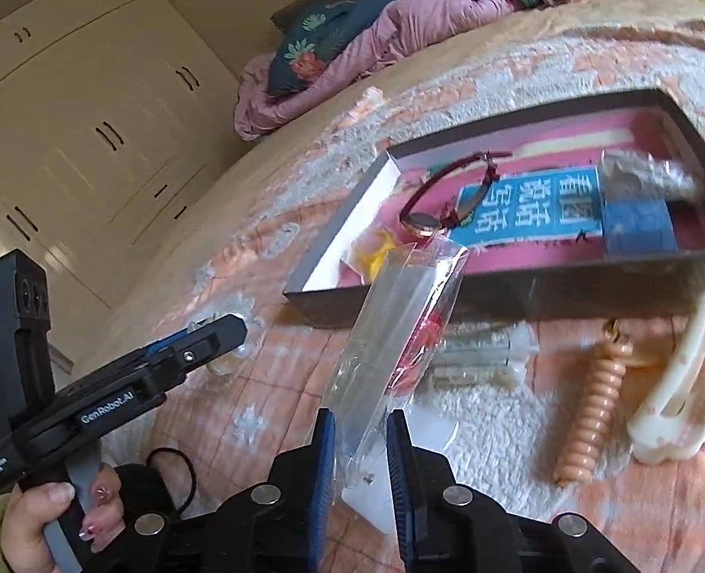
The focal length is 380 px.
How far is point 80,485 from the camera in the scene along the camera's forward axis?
0.139 m

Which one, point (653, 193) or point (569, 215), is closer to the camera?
point (653, 193)

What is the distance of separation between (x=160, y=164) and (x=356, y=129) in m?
2.019

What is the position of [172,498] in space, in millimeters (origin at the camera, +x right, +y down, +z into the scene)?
(-167, 188, 279)

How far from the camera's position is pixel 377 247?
0.983ft

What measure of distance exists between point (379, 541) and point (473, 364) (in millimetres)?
101

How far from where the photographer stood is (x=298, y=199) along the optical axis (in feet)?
1.922

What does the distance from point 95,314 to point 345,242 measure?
83.72 inches

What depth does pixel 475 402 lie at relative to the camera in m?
0.182

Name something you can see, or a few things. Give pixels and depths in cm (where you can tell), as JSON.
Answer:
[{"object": "peach spiral hair tie", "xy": [593, 411]}, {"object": "clear plastic bag", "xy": [401, 318]}, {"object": "box", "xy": [611, 287], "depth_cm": 14.8}]

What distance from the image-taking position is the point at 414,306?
0.131m

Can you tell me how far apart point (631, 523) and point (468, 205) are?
0.793 ft

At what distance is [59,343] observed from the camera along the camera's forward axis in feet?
5.408

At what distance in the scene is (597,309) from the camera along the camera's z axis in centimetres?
16.3

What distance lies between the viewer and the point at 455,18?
44.72 inches

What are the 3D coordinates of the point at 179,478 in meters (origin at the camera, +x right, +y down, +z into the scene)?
(-0.160, 0.170, 0.288)

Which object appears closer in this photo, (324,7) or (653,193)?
(653,193)

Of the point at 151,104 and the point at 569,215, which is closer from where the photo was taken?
the point at 569,215
